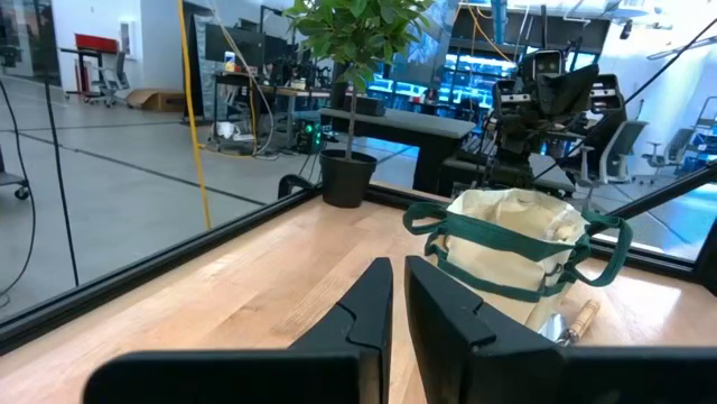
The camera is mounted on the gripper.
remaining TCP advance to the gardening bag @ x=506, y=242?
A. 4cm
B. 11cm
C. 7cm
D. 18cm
D
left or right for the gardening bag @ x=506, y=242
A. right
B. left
A
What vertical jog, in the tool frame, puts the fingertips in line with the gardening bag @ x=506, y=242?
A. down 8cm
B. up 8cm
A
